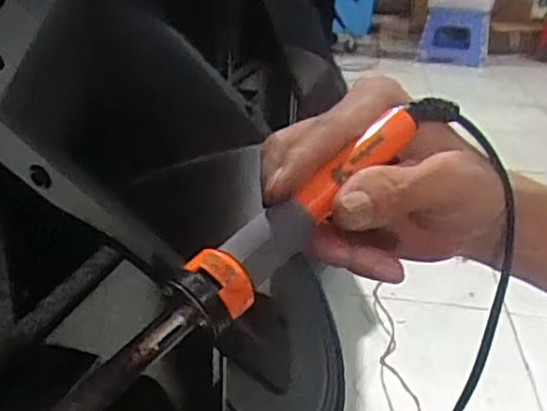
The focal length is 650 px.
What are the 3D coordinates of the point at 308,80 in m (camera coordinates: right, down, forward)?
(0.046, -0.166, 0.885)

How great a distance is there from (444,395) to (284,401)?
324mm

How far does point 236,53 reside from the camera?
750 millimetres

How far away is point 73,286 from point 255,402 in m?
0.47

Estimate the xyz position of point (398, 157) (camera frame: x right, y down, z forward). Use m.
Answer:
(0.050, -0.019, 0.271)

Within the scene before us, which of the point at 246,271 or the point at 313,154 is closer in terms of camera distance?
the point at 246,271

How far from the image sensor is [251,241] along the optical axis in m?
0.23

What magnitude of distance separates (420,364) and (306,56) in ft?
1.50

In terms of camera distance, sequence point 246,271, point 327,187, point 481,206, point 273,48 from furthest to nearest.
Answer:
point 273,48 → point 481,206 → point 327,187 → point 246,271

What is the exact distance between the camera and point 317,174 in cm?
24.8

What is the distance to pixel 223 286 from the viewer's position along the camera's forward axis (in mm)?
216

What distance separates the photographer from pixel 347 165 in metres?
0.26

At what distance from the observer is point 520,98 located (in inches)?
93.34

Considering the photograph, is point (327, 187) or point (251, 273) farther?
point (327, 187)

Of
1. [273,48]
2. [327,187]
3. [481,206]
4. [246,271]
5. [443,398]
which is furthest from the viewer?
[443,398]

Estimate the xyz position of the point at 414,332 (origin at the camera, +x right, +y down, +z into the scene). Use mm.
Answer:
(195, 177, 922)

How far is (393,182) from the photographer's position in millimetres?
250

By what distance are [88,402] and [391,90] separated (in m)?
0.18

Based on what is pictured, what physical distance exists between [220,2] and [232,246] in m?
0.49

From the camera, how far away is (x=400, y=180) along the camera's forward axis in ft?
0.82

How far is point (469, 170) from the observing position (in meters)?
0.27

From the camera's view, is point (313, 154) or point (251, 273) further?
point (313, 154)
